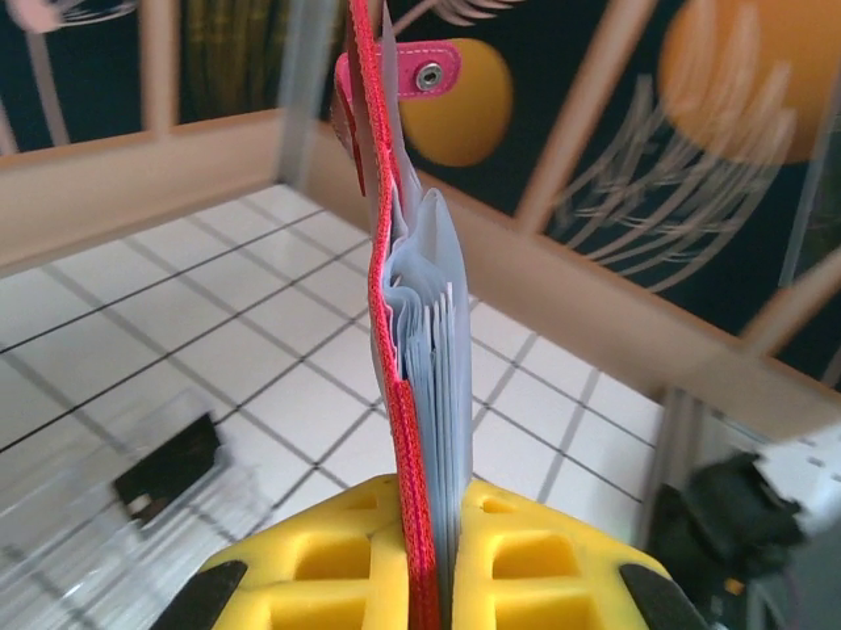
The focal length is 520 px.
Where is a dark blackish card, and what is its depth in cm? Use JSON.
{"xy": [147, 488], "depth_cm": 35.6}
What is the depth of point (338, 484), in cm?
48.4
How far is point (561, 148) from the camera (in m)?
0.709
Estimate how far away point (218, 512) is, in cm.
43.2
